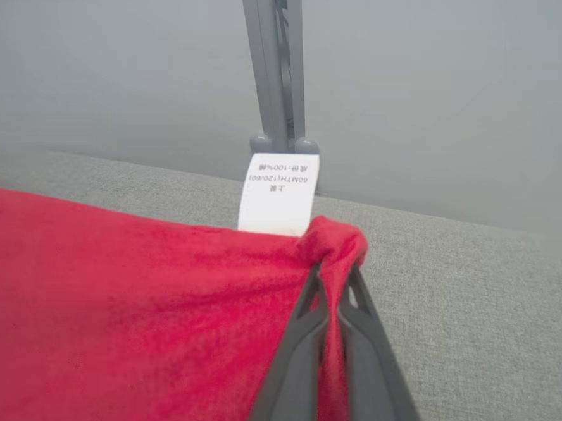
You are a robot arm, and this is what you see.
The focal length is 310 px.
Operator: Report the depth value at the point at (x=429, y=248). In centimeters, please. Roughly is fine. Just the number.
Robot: 20
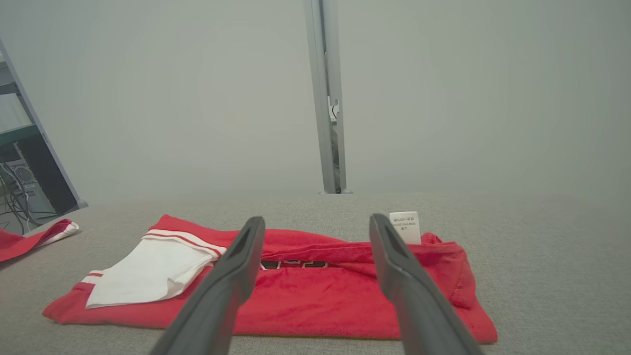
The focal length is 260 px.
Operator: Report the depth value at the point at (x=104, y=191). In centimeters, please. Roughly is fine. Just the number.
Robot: 93
